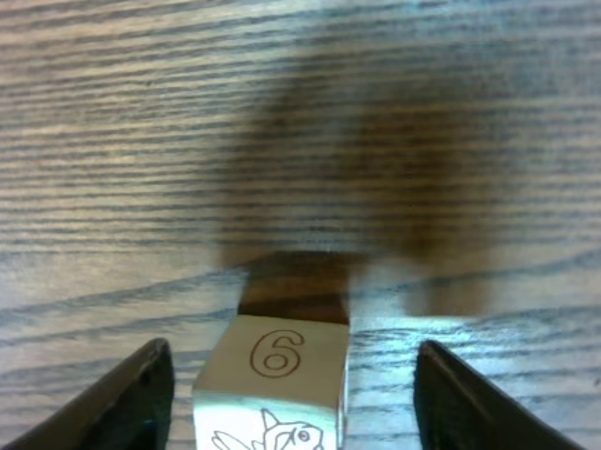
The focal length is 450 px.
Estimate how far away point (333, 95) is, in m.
0.098
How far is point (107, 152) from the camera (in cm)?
11.4
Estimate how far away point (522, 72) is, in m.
0.089
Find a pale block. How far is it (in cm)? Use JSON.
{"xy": [272, 380], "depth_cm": 9.4}
